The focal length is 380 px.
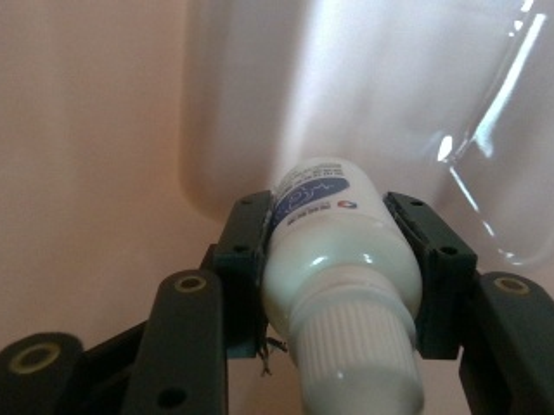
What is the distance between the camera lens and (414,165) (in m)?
0.128

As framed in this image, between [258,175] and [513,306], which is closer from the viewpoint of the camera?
[513,306]

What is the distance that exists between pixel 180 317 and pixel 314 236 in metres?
0.029

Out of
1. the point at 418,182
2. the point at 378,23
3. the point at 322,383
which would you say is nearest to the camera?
the point at 322,383

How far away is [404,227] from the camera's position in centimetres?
8.8

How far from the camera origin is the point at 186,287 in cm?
7.3

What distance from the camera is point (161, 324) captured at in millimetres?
62

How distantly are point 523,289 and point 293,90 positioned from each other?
0.085 metres

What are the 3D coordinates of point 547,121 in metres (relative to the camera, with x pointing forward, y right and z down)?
(0.115, 0.086, -0.027)

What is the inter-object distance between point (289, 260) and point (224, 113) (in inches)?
2.82

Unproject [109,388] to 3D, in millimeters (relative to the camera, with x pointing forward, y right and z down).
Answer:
(63, -27, 30)

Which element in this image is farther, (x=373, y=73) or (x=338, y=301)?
(x=373, y=73)

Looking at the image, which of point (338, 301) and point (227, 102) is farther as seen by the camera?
point (227, 102)

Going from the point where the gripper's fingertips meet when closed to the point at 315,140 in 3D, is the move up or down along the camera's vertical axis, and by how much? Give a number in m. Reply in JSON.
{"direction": "up", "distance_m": 0.029}

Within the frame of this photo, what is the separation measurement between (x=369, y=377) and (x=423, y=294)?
0.029m

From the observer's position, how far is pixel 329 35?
112 millimetres

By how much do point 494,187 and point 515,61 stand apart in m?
0.042

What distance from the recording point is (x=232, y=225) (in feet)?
0.291

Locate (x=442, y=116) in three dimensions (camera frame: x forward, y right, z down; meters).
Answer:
(0.119, 0.053, -0.029)

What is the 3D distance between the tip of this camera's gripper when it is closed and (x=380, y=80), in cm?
5.0

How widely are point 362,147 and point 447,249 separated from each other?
0.059 m

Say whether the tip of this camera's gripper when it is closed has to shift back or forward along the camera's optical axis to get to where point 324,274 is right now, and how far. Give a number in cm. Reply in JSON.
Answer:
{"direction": "back", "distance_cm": 4.1}

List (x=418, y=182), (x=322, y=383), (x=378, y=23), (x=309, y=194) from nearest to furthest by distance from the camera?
(x=322, y=383)
(x=309, y=194)
(x=378, y=23)
(x=418, y=182)

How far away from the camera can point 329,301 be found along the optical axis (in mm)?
65

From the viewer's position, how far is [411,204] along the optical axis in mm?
95

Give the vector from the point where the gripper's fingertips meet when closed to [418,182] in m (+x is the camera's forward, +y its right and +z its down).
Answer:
(0.019, 0.037, -0.015)

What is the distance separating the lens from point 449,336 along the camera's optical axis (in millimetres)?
77
